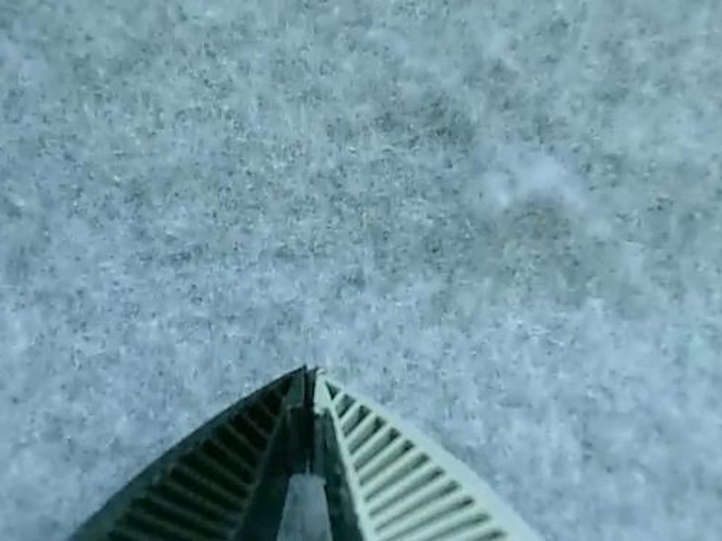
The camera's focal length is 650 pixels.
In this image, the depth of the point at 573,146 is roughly 15 centimetres.
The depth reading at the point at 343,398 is 12 centimetres.
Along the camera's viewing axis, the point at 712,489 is 13 centimetres out.
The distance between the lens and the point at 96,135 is 15 centimetres.
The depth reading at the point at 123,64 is 15 centimetres.
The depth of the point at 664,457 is 13 centimetres.
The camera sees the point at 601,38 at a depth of 15 centimetres.
